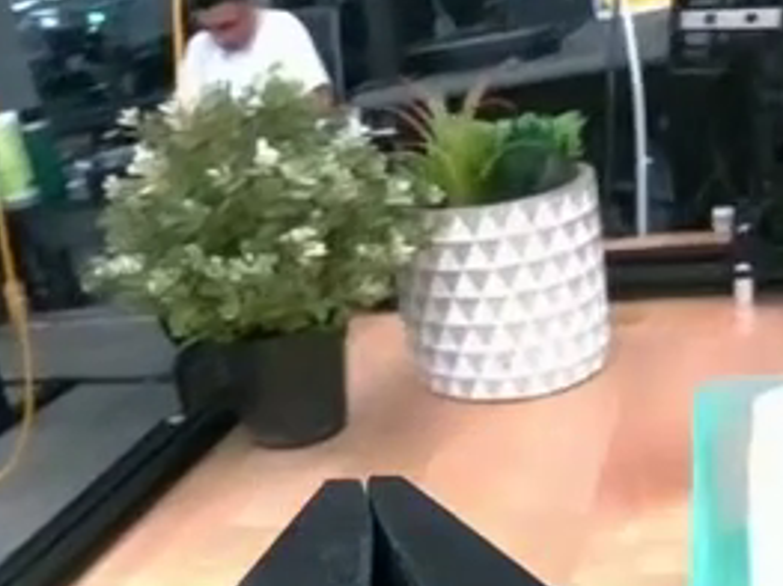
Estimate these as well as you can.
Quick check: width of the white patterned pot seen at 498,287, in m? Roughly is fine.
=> 0.13m
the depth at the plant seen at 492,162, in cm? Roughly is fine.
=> 58cm
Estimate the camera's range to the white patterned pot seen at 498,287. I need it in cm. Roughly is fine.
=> 58cm
